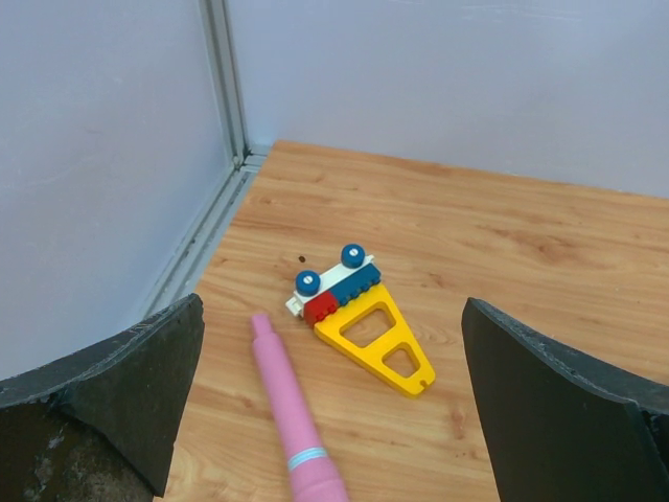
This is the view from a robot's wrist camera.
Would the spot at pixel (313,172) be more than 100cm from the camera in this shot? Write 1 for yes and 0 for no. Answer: 0
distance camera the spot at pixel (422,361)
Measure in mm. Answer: It's 465mm away.
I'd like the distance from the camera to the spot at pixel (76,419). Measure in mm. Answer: 75mm or so.
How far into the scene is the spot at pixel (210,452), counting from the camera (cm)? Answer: The spot at pixel (210,452) sits about 42.0cm away.
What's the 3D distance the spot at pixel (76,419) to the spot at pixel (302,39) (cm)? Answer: It comes to 64.2cm.
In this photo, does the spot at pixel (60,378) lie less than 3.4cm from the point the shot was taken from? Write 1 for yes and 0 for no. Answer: 0
